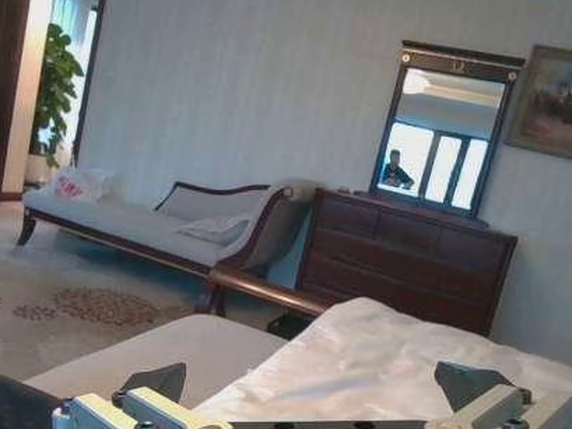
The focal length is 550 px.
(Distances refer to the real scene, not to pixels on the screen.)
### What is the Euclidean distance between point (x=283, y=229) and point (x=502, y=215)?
The direct distance between point (x=283, y=229) and point (x=502, y=215) works out to 6.0 feet.

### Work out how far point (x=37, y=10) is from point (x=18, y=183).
Straight-line distance, point (x=37, y=10) to point (x=18, y=183): 6.2 feet.

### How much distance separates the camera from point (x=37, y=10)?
The distance from the camera to point (x=37, y=10) is 19.6 feet.

